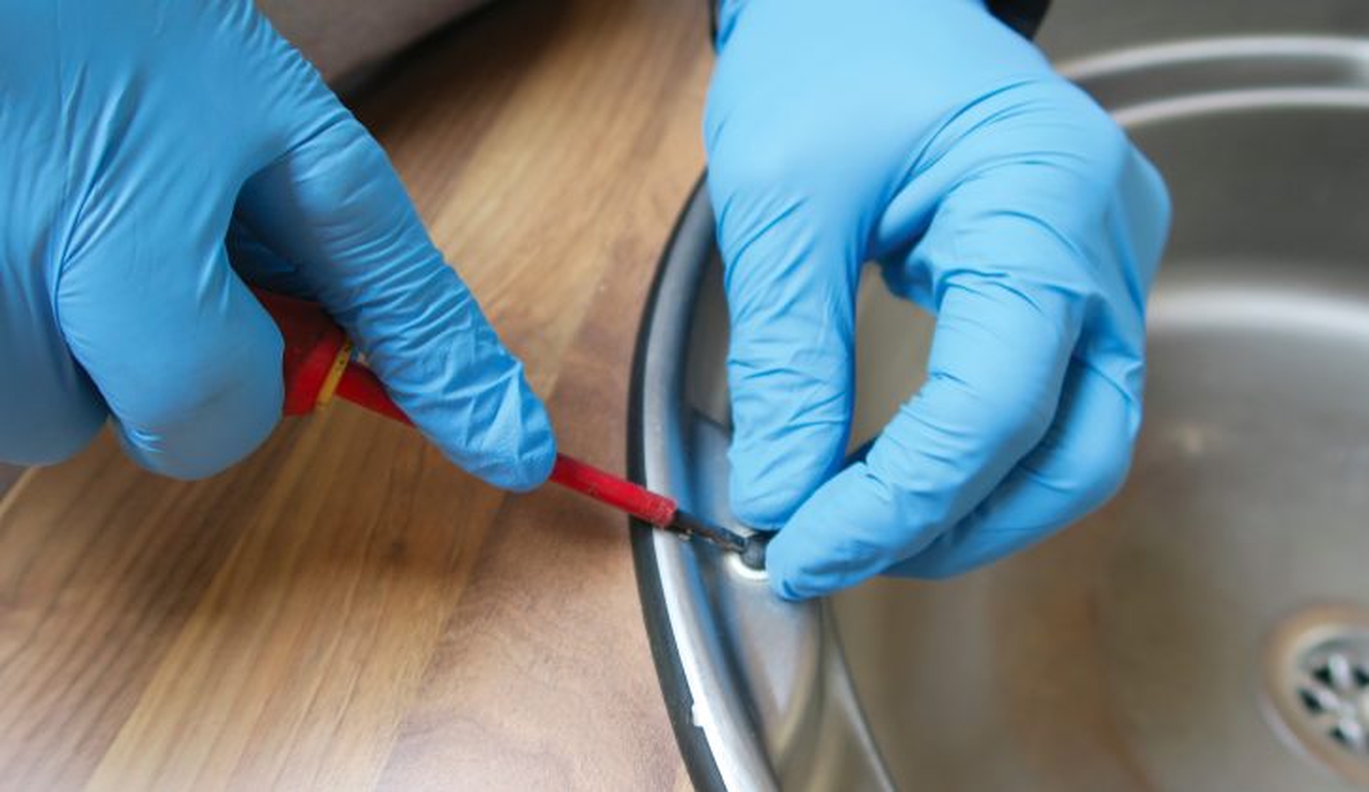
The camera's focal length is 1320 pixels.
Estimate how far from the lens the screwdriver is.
27.1 centimetres.
